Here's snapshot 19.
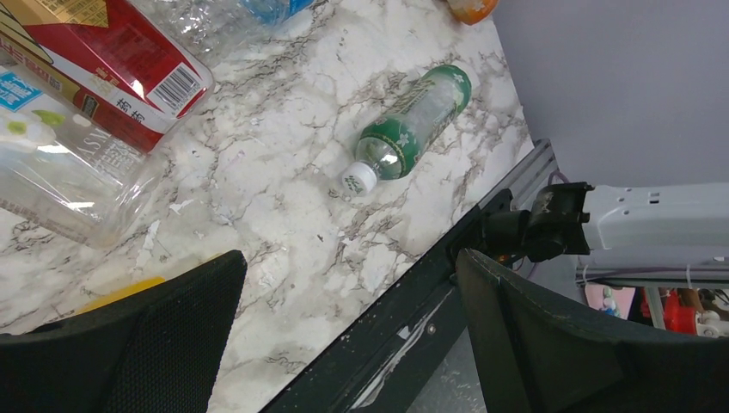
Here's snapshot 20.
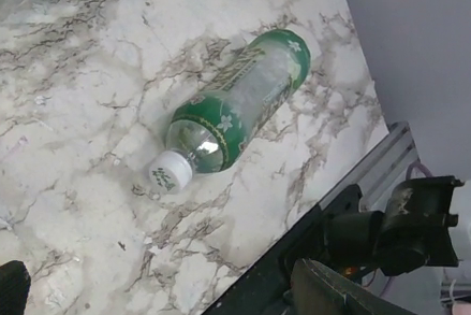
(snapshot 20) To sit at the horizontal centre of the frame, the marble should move right.
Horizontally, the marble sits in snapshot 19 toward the left.
